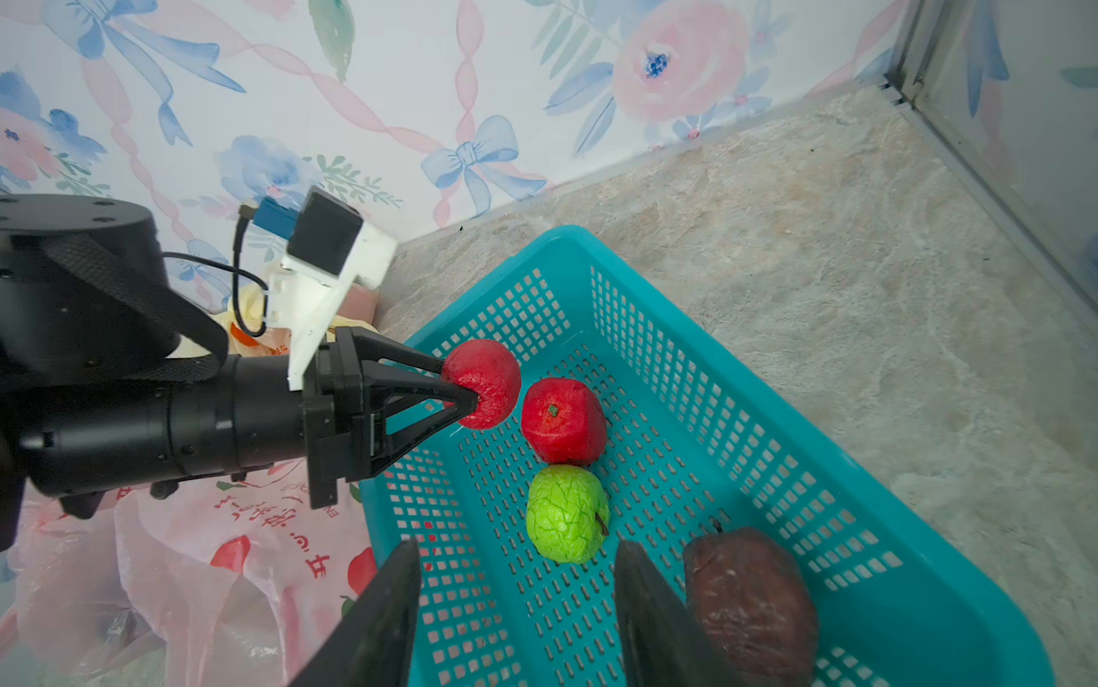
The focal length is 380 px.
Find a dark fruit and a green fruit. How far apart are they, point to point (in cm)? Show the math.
Dark fruit: pixel (748, 594), depth ≈ 21.8 cm
Green fruit: pixel (568, 514), depth ≈ 27.8 cm
Gap across the image ≈ 9.8 cm
Depth gap = 27.8 - 21.8 = 6.0 cm
Distance = √(gap across the image² + depth gap²) = √(9.8² + 6.0²) = 11.5 cm
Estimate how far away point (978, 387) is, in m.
0.267
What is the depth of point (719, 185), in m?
0.443
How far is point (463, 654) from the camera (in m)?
0.259
